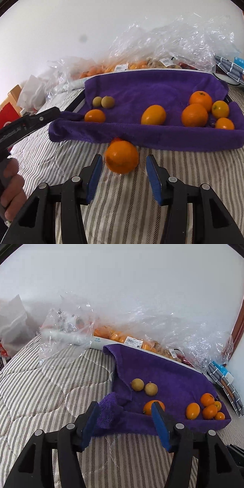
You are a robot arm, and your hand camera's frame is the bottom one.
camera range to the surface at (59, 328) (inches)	9
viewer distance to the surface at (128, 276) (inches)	13
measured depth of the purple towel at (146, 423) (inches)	6
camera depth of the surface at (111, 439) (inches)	5
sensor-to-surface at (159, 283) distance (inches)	14
